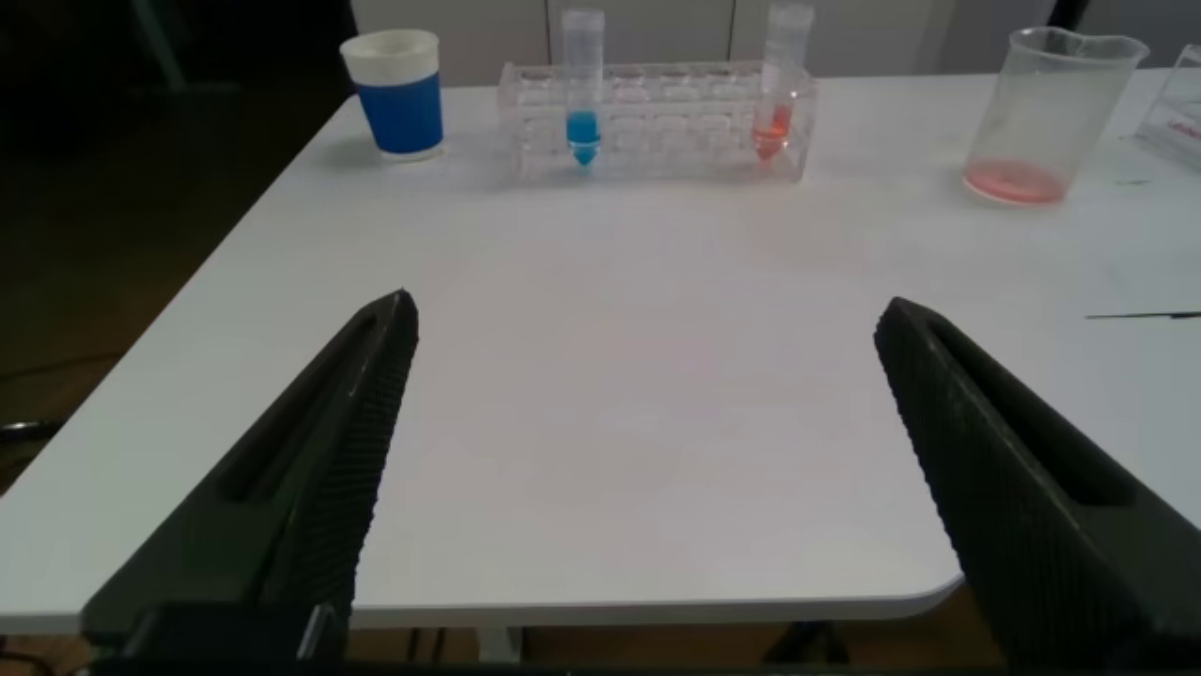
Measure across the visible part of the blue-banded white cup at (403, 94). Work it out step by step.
True span ≈ 6.3 cm
Opposite edges: (361, 97), (440, 93)
Span in the image = √((440 - 361)² + (97 - 93)²) = 79 px
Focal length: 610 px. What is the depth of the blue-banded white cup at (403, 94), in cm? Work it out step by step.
Depth = focal length × true span / span in the image = 610 × 6.3 / 79 = 48.6 cm
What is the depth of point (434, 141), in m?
0.527
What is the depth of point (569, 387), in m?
0.316
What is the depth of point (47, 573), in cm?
24.3
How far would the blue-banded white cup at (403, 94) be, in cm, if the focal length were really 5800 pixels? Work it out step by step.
Depth = focal length × true span / span in the image = 5800 × 6.3 / 79 = 462.5 cm
